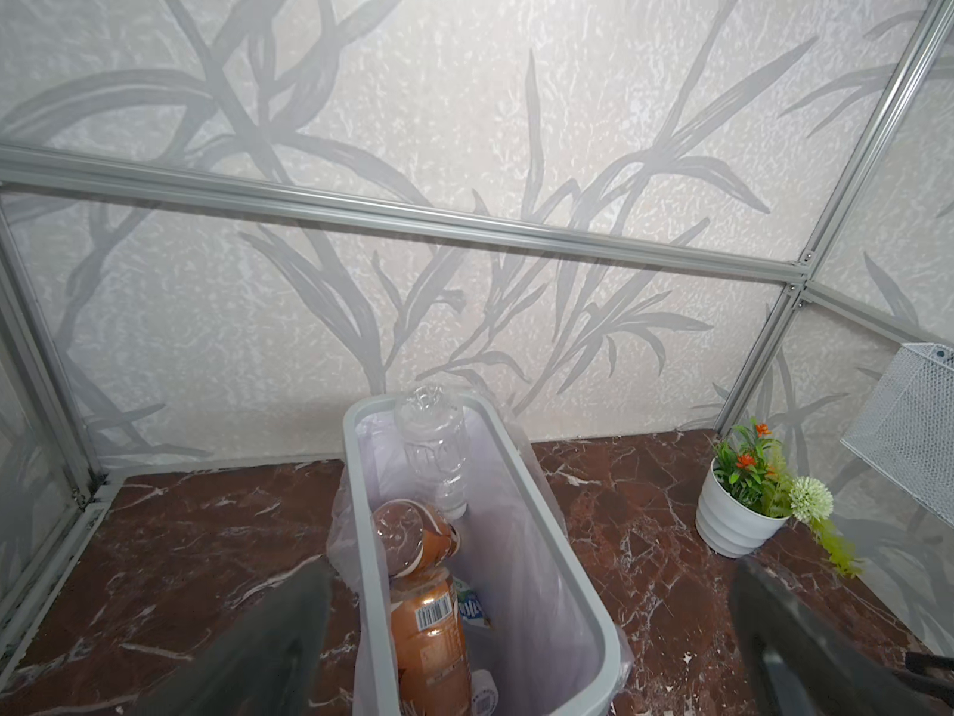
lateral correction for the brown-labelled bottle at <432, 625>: left
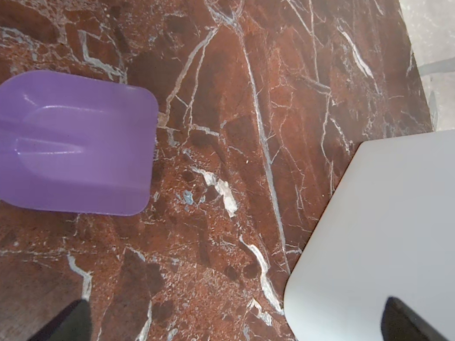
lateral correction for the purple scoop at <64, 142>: left
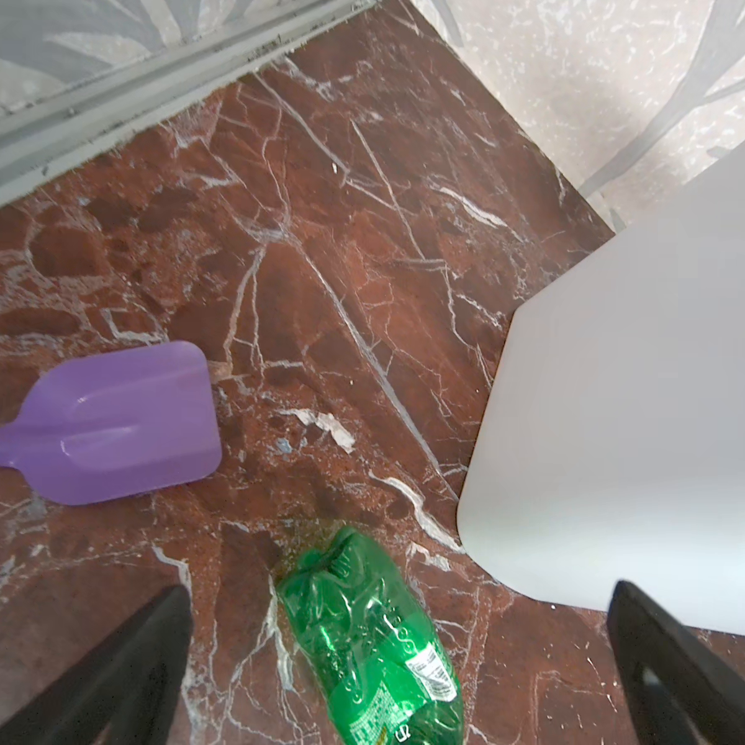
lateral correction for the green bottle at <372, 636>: left
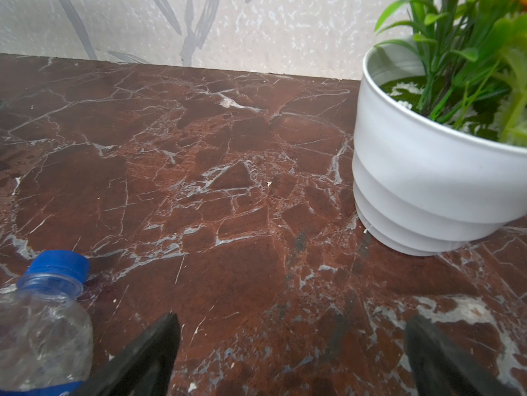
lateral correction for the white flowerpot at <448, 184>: right
